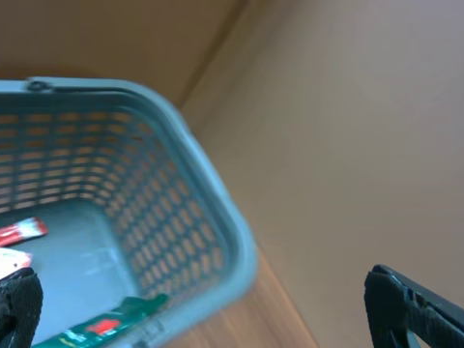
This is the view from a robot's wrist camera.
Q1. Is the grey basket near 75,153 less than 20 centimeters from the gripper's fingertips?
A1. No.

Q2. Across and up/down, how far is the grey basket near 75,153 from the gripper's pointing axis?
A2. Left: 18.5 centimeters / down: 9.8 centimeters.

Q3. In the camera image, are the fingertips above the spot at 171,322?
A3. Yes.

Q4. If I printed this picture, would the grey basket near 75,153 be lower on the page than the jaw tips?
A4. No.

